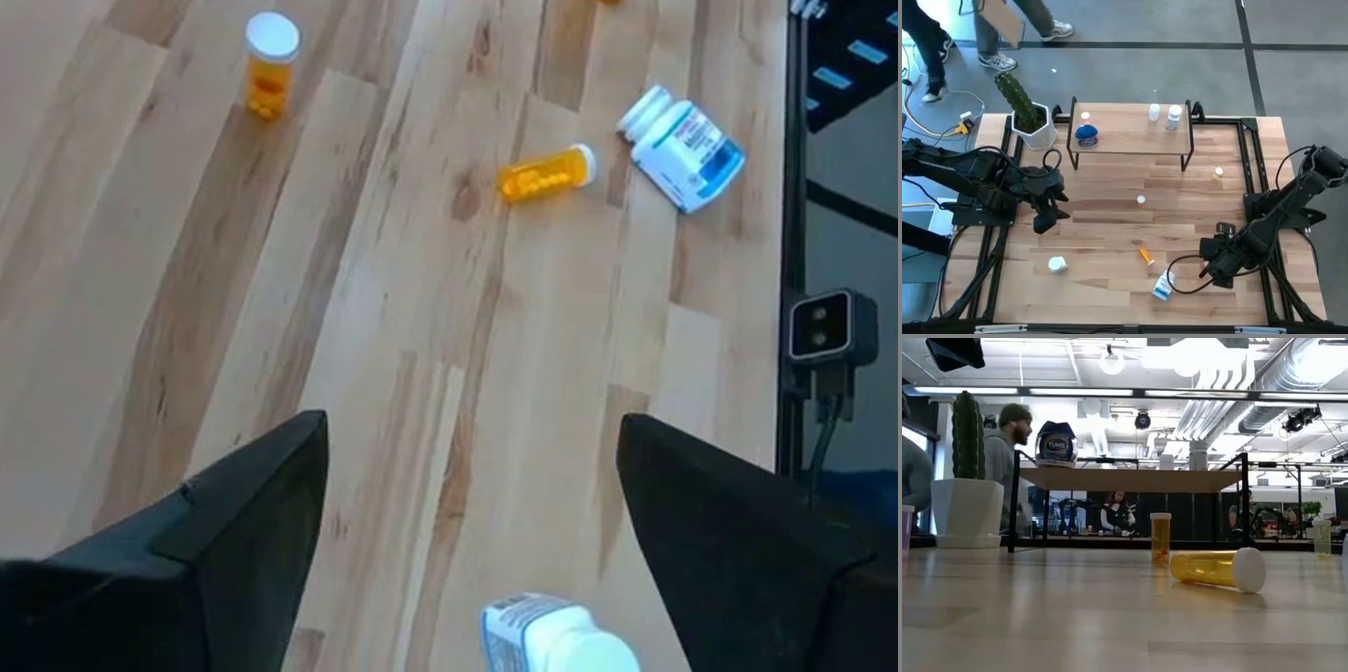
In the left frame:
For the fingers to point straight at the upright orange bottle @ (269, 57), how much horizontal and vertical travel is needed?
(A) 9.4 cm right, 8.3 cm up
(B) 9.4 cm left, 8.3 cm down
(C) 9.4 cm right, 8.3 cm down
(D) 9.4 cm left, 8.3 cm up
D
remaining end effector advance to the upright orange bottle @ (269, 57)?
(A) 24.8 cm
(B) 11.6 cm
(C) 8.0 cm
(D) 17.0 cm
A
